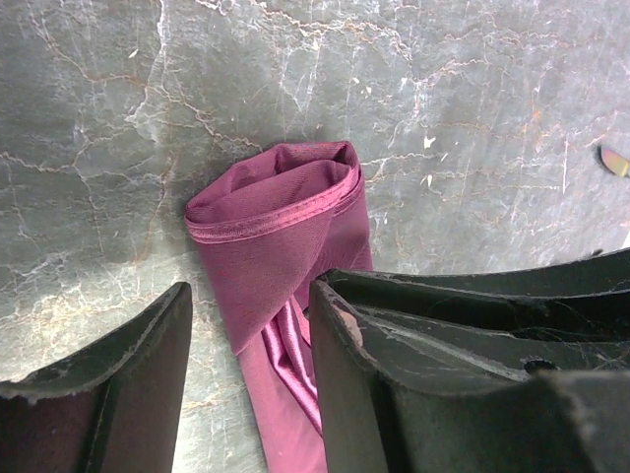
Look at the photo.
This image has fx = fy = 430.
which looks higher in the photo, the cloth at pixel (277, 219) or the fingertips the cloth at pixel (277, 219)
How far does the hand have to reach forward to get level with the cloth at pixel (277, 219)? ~1.8 centimetres
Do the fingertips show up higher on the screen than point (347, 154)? no
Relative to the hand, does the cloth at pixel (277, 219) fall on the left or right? right
